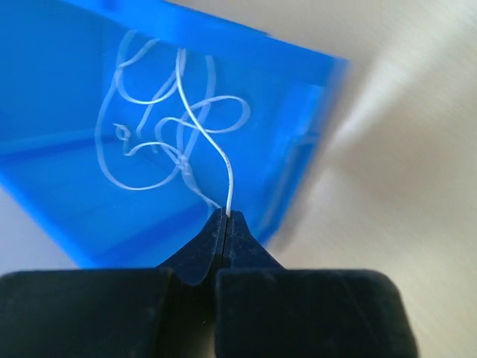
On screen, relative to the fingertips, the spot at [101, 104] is higher.
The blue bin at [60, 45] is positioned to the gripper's left.
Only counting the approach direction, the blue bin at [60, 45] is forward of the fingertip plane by 15.5cm.
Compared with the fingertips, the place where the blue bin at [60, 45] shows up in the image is higher.
